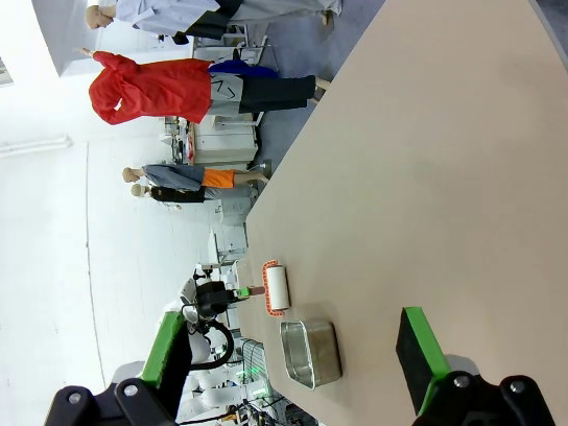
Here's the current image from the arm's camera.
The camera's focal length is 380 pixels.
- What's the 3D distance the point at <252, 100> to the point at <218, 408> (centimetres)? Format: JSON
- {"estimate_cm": 207.3}
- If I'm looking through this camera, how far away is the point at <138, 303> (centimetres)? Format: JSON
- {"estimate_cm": 496.9}
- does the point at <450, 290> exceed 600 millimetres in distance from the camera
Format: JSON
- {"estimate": false}
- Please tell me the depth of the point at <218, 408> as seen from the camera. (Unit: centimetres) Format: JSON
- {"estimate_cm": 207.1}
